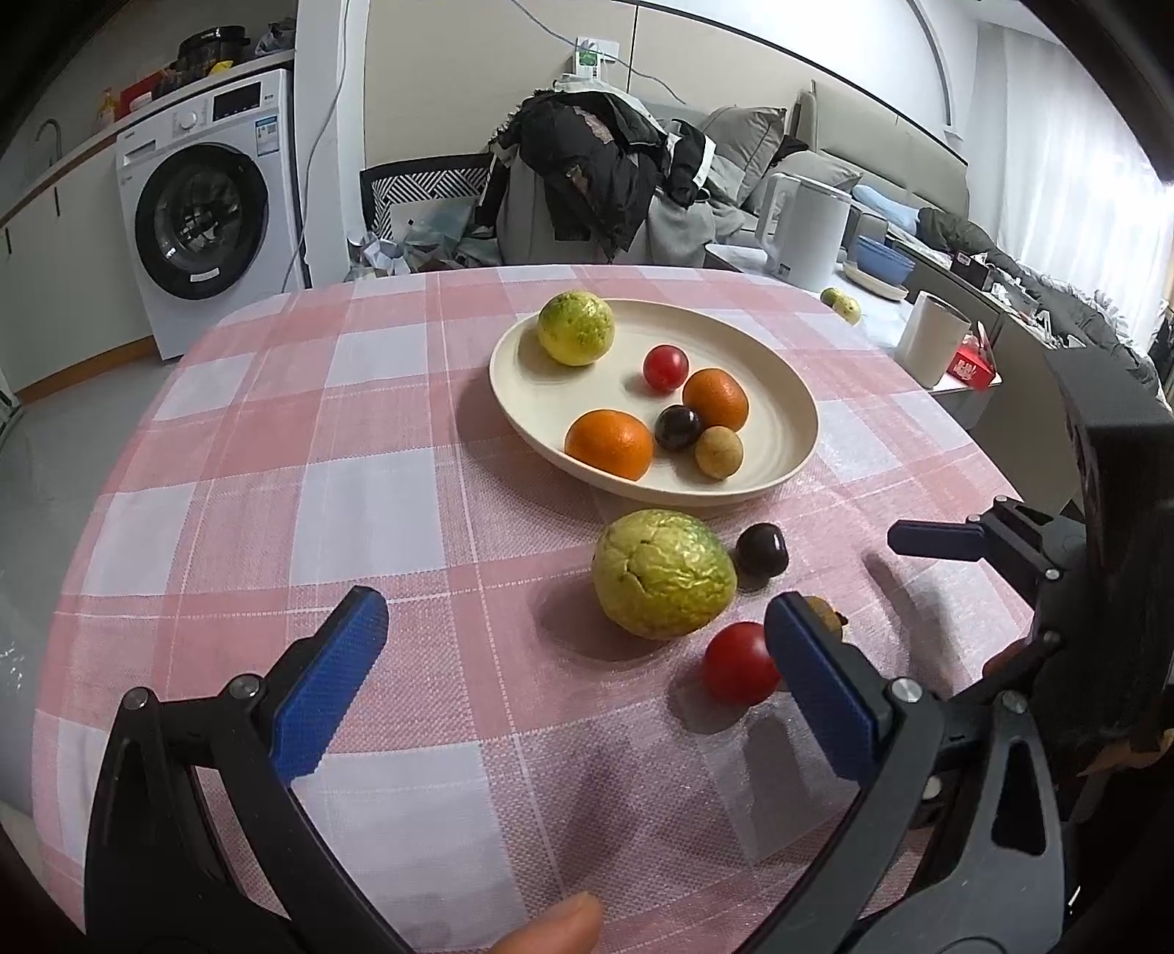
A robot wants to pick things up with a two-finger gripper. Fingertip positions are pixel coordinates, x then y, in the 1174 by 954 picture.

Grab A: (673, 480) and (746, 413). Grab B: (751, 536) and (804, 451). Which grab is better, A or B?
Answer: A

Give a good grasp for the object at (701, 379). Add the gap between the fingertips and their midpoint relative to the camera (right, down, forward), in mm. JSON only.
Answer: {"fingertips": [[642, 415], [753, 456]], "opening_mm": 67, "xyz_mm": [68, -13, 245]}

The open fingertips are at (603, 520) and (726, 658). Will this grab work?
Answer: Yes

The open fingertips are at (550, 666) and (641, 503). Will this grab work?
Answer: No

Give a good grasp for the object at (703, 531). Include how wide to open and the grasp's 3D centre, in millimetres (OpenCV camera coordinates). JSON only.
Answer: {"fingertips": [[618, 508], [699, 690]], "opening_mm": 85, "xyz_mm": [31, 50, 165]}

